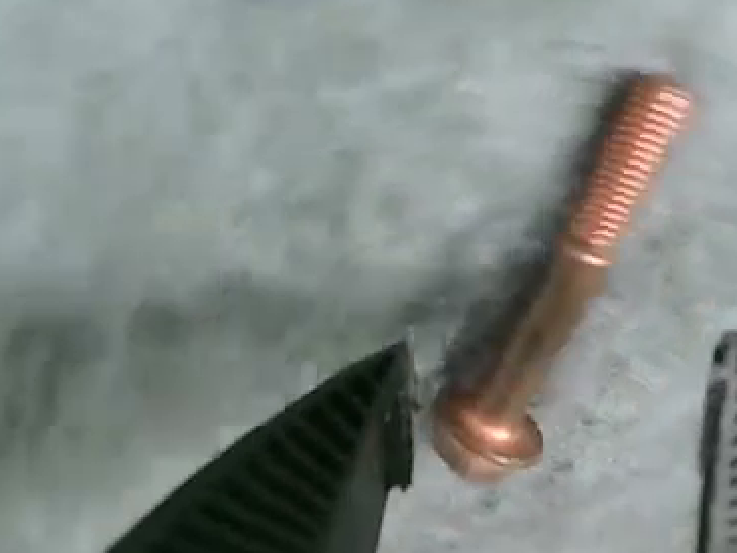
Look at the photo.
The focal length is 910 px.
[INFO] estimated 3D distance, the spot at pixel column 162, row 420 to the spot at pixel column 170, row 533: 0.078 meters.
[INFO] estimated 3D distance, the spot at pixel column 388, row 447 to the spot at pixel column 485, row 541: 0.079 meters.
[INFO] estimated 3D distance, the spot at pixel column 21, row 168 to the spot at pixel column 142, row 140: 0.019 meters.
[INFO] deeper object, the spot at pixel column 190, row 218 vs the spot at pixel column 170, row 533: The spot at pixel column 190, row 218.
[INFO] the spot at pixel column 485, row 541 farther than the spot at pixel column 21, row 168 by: 0.051 meters.
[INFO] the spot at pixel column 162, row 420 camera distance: 0.173 meters.
